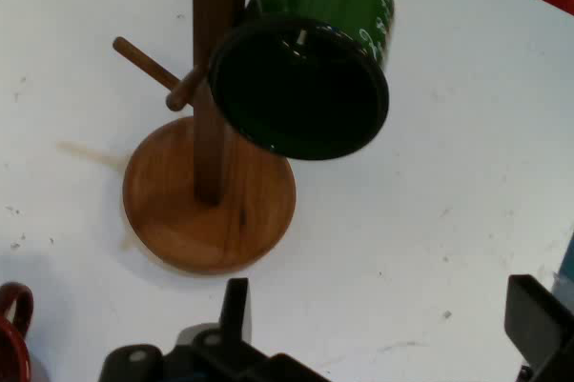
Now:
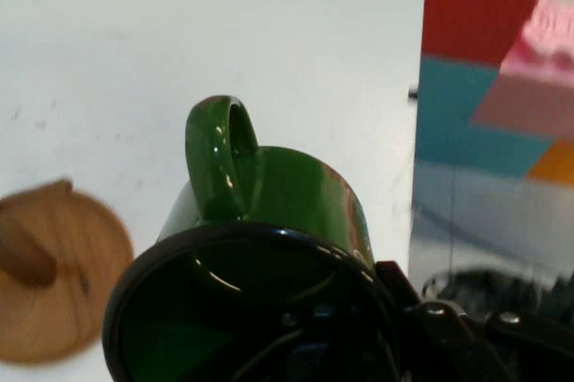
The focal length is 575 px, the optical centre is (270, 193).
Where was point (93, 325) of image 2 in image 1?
[238, 256]
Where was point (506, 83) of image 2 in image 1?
out of view
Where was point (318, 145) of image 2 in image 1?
[487, 185]
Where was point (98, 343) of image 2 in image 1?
[237, 271]
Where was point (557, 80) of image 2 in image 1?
out of view
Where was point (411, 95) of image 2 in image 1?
out of view
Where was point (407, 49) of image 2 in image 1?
out of view
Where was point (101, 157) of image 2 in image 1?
hidden
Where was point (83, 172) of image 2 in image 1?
hidden
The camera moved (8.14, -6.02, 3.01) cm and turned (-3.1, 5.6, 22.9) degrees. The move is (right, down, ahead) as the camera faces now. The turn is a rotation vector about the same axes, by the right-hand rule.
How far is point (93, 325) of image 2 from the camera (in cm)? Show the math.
In image 1: (238, 256)
Lens distortion: small
Corrected for the turn = (238, 256) rotated by (3.1, -5.6, -22.9) degrees = (204, 244)
Parallax in x = 204 - 93 = 111 px
Pixels from centre = 204 - 270 = -66 px
Depth = (focal length * move right - pixels from centre * move ahead) / parallax = (575 * 8.14 - (-66) * 3.01) / 111 = (4680.5 - (-198.66)) / 111 = 4879.16 / 111 = 44.0 cm
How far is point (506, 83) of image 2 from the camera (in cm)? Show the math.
In image 1: out of view, so can't triangulate
Depth by eye ≈ 104.1 cm
